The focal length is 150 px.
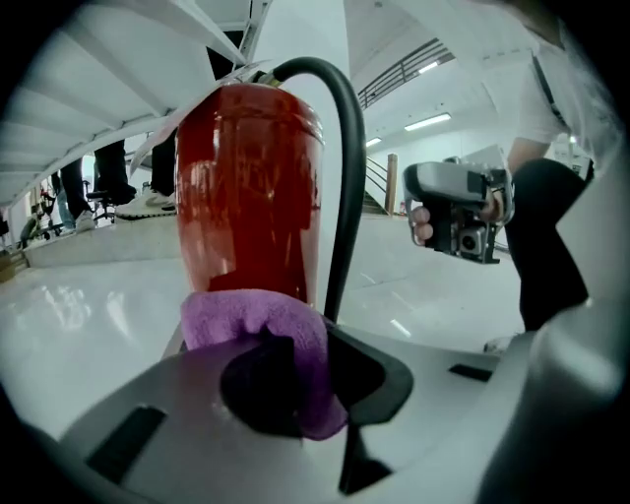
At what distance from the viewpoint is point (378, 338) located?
355mm

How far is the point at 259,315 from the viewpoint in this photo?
3.17 inches

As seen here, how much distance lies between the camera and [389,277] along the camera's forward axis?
25.56 inches

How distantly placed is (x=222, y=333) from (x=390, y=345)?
1.332ft

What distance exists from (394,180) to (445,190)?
335.1 cm

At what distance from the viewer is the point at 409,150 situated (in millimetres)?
2972

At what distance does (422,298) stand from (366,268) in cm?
28.2

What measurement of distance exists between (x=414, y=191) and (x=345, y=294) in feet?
1.655

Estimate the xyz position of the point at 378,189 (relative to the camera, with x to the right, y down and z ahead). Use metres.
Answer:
(1.510, -1.440, 3.174)

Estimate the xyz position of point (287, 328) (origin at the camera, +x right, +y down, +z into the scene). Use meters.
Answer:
(-0.015, 0.044, 0.079)

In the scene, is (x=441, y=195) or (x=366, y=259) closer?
(x=441, y=195)

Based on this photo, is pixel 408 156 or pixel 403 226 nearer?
pixel 403 226

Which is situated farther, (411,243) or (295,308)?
(411,243)

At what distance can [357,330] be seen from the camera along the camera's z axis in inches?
15.25

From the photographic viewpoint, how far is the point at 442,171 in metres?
0.089

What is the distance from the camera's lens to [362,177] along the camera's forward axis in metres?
0.074

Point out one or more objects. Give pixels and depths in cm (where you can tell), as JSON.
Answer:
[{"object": "cloth", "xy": [259, 324], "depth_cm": 7.9}, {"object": "hose", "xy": [345, 177]}]

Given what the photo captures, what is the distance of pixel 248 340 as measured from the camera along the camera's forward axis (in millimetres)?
72
